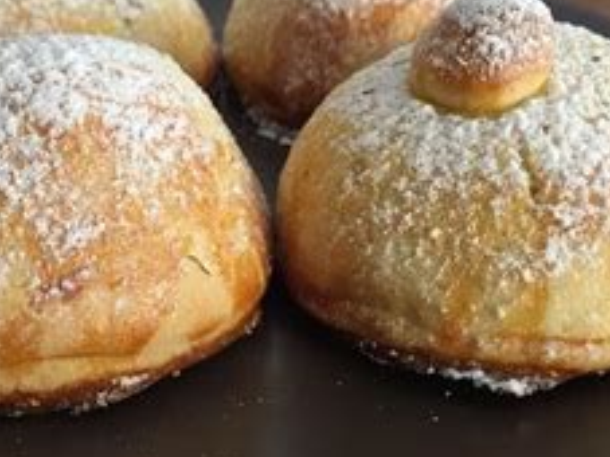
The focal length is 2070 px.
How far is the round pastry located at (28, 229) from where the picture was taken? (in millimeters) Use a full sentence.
Relative to the camera, the round pastry located at (28, 229) sits at a depth of 439 mm.
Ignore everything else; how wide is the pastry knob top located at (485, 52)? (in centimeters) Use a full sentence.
The width of the pastry knob top located at (485, 52) is 2.7 cm.
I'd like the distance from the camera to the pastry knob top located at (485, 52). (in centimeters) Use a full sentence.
The distance between the lens and the pastry knob top located at (485, 52) is 45.0 cm.
